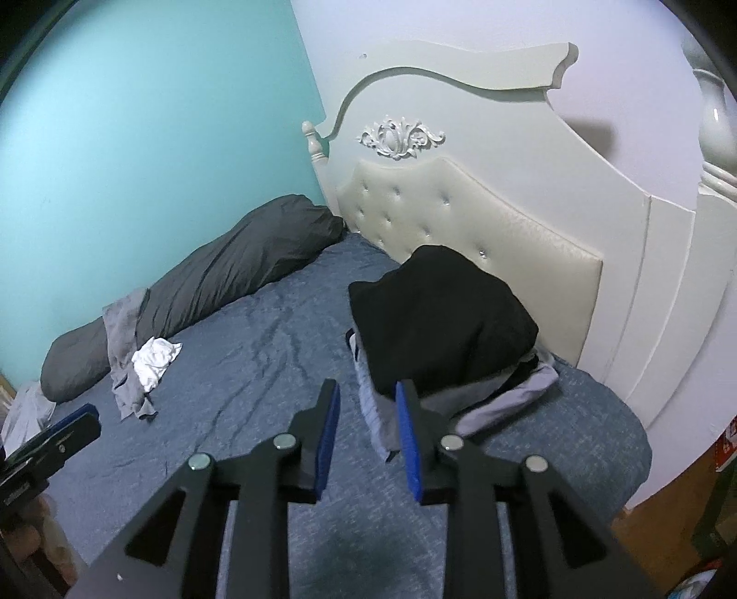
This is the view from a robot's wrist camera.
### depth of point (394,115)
53.8 centimeters

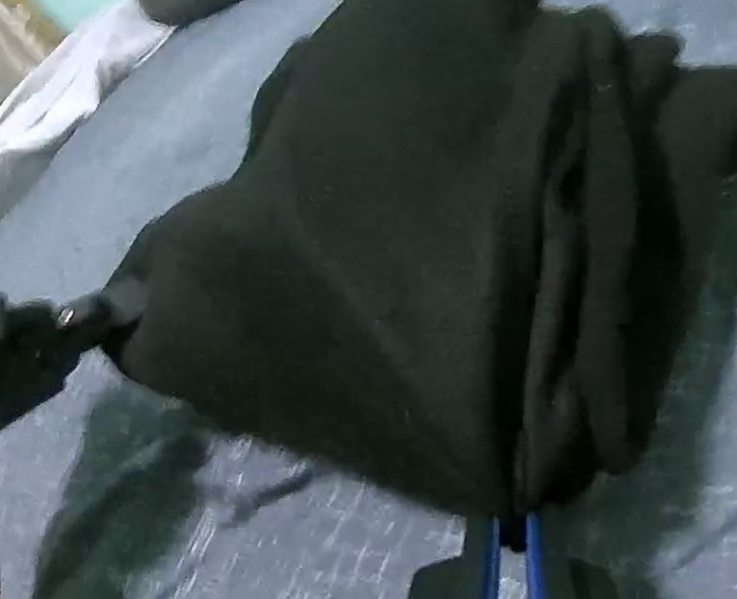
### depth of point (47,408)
38.3 centimeters

